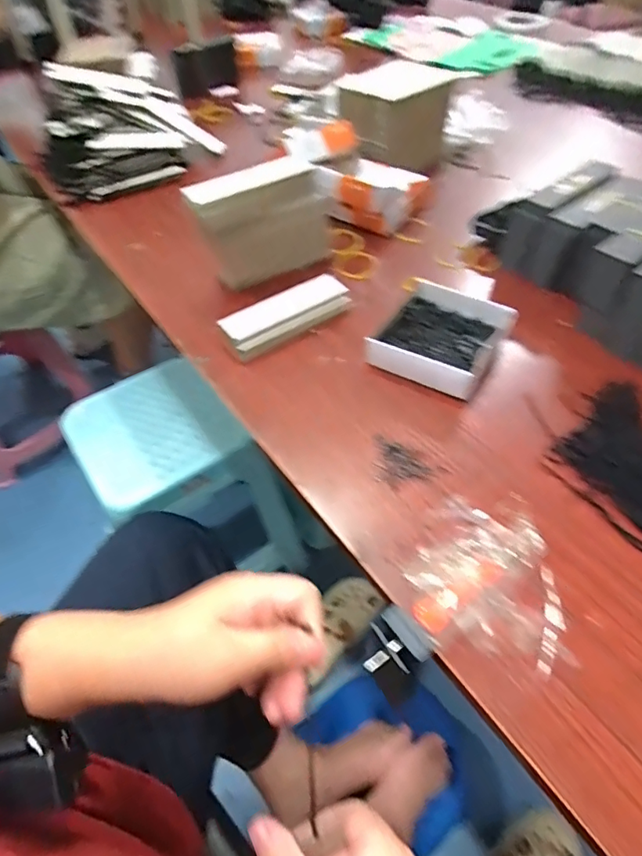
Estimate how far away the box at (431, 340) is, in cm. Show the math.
Edge pixels: (366, 337), (482, 382)
True size: about 11.3 cm
Apparent size = sqrt((482 - 366)^2 + (382 - 337)^2) = 124 px
Focal length: about 500 px
Depth = focal length * true size / apparent size = 500 * 11.3 / 124 = 45.6 cm
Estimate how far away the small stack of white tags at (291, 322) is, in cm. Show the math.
Edge pixels: (228, 342), (348, 289)
True size: about 12.6 cm
Apparent size = sqrt((348 - 228)^2 + (342 - 289)^2) = 131 px
Depth = focal length * true size / apparent size = 500 * 12.6 / 131 = 48.1 cm
